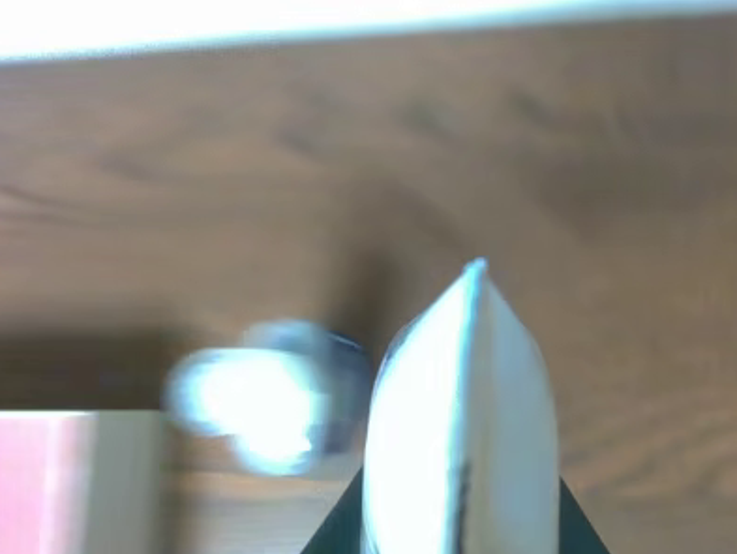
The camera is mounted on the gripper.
How far from the camera would you say the spot at pixel x=330, y=427 is?
=> 34.1 centimetres or so.
What depth would a depth sensor at the camera report for the spot at pixel x=649, y=337?
=> Its depth is about 38.9 centimetres.
Say how far the spot at pixel x=330, y=427 is from the spot at pixel x=621, y=36.
=> Looks like 35.5 centimetres.
Which is at a greater distance from the camera, the spot at pixel x=94, y=543 or the spot at pixel x=360, y=51?
=> The spot at pixel x=360, y=51 lies farther out.
